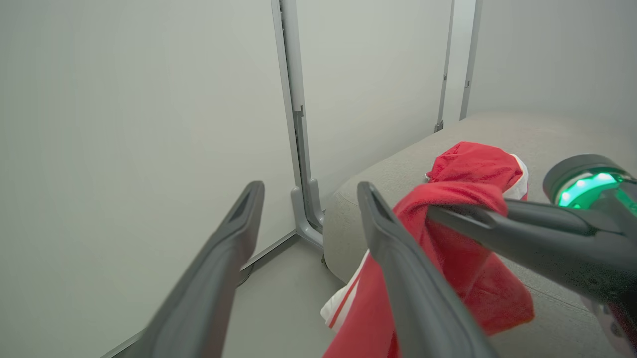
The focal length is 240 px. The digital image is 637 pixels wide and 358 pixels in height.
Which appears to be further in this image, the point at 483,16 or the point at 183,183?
the point at 483,16

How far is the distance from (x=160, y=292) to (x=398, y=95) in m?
1.109

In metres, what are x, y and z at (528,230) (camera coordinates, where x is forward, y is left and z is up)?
(0.094, -0.083, -0.024)

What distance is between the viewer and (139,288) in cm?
55.7

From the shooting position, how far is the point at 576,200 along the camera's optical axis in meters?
0.133

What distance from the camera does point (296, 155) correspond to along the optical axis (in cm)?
78.7

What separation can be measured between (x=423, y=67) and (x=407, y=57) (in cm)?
17.2

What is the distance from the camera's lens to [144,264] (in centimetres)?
55.1

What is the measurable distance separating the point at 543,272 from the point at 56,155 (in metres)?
0.633

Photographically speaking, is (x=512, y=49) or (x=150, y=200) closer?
(x=150, y=200)

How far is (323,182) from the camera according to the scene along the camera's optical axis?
0.910 metres

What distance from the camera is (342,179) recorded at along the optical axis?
0.985 meters

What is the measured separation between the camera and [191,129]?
54.8 centimetres

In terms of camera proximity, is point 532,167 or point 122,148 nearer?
point 122,148

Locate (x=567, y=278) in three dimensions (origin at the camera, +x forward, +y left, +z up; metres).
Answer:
(0.088, -0.095, -0.041)

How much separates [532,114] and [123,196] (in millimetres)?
1382

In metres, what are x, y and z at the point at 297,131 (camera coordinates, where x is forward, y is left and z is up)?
(0.764, 0.067, 0.128)

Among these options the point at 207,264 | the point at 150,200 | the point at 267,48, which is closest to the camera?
the point at 207,264

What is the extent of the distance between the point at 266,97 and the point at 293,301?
1.908ft

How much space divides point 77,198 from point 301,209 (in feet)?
1.918

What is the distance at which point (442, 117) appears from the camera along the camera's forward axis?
144.8 cm

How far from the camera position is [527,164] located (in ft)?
1.800

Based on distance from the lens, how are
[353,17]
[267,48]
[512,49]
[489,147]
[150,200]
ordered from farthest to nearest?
[512,49], [353,17], [267,48], [150,200], [489,147]
